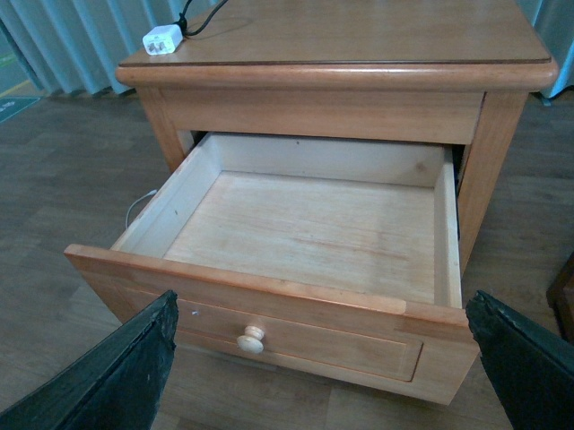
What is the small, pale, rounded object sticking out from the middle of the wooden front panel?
It is a knob for pulling.
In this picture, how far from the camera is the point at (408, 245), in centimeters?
42.7 centimetres
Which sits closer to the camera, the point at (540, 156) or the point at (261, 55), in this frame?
The point at (261, 55)
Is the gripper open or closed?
The gripper is open, with its two dark fingers spread wide apart.
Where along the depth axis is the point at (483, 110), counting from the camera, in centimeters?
35.7 centimetres
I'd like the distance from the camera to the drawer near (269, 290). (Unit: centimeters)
28.1 centimetres
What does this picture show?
A wooden table with its empty drawer pulled out stands on a grey-brown wood-look floor, with blue curtains behind it and dark gripper fingers at the lower corners.
